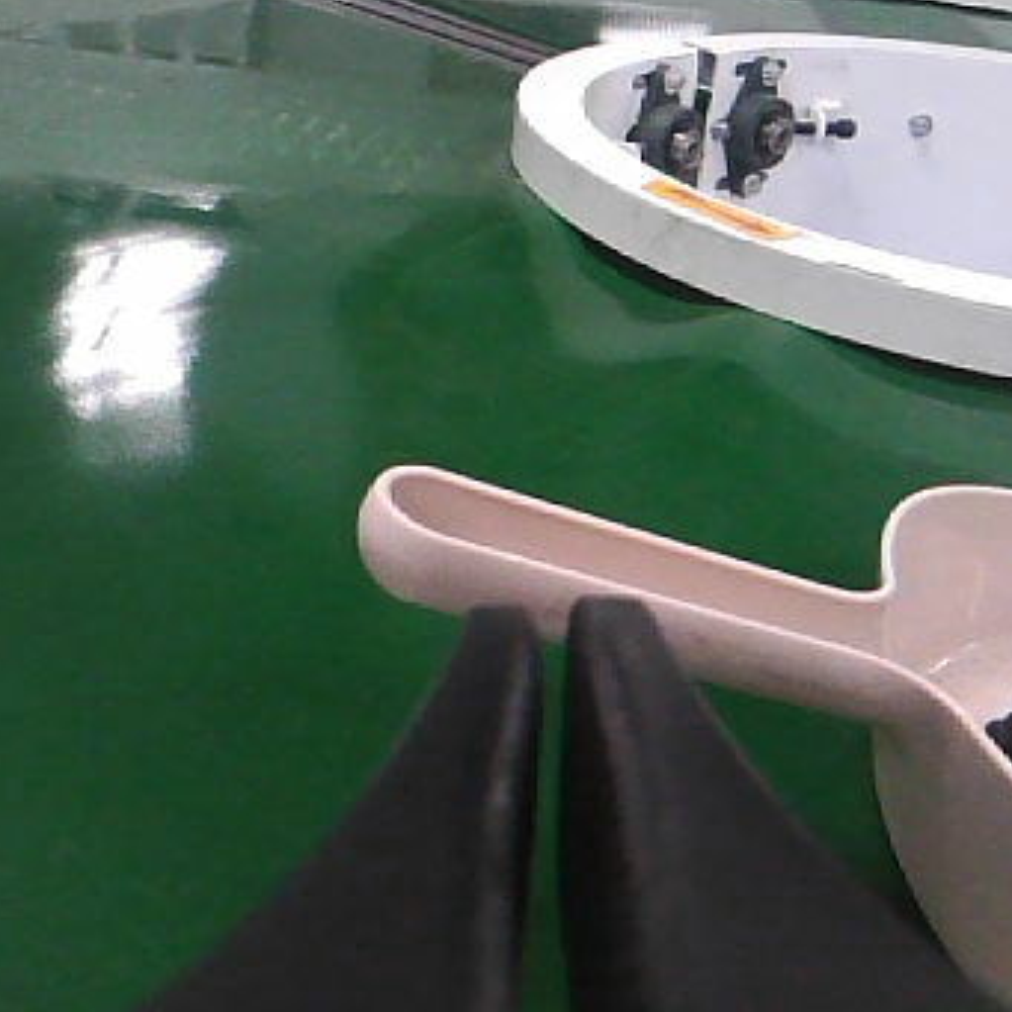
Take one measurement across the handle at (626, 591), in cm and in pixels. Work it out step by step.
True span ≈ 11.7 cm
Edges: (359, 516), (907, 671)
Span in the image = √((907 − 359)² + (671 − 516)²) = 569 px
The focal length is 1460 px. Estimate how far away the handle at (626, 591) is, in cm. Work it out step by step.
Distance = focal length × true span ÷ span in the image = 1460 × 11.7 ÷ 569 = 30.0 cm
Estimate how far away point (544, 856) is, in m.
0.33
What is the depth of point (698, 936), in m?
0.07
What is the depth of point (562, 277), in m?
0.69
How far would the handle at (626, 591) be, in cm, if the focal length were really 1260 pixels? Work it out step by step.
Distance = focal length × true span ÷ span in the image = 1260 × 11.7 ÷ 569 = 25.9 cm
